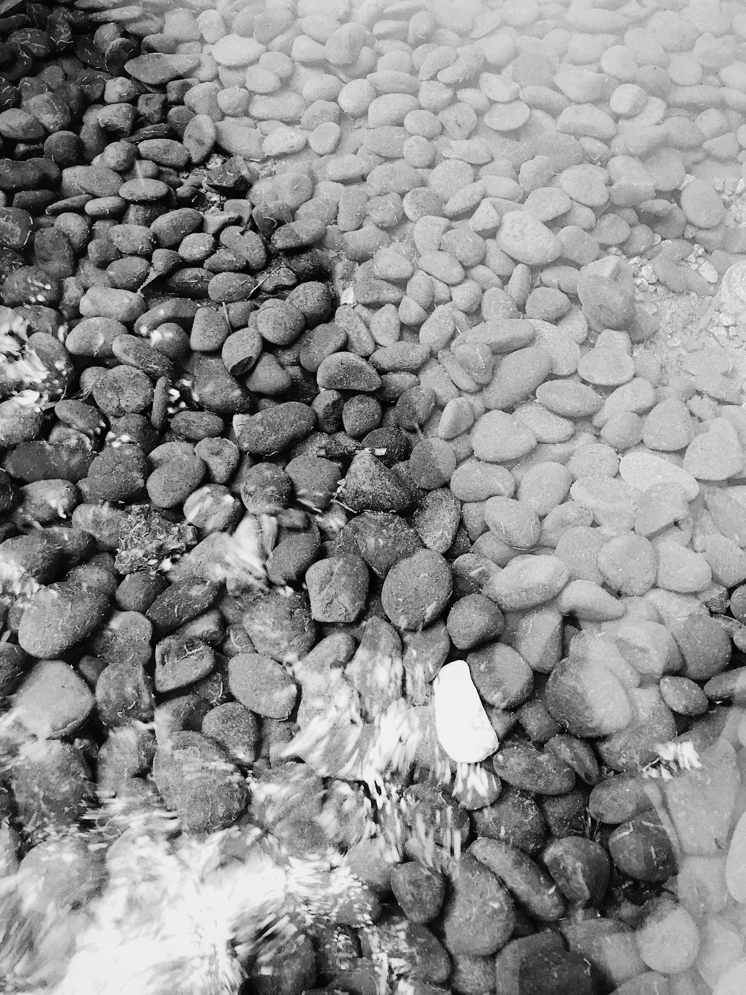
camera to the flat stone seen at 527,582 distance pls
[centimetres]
74.1
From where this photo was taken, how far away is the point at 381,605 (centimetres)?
76.3
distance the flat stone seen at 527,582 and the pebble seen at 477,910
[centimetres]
24.7
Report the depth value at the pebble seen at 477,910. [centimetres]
63.0
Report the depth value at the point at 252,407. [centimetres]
87.2
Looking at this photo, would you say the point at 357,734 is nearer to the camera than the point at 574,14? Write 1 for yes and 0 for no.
1
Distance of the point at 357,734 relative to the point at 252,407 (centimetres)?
33.0
